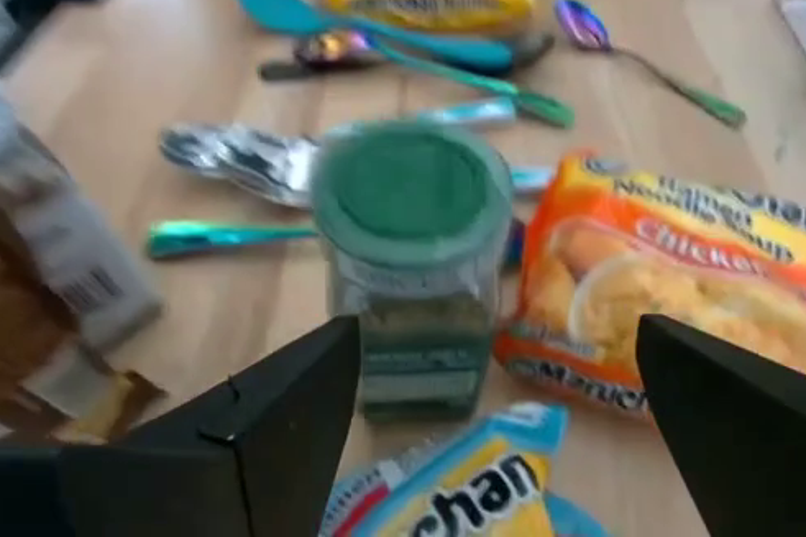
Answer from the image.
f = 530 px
the orange ramen packet at (723, 291) left or right of hand	right
the green lid at (411, 258) distance from viewpoint (centimeters)	11
alignment offset from the gripper axis to the green lid at (411, 258) (centimeters; count right and down as positive)	(-2, -2)
